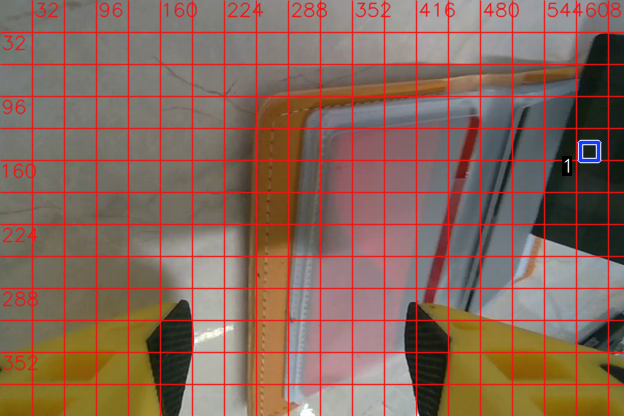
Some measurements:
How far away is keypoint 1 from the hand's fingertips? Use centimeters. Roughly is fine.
Roughly 14 cm

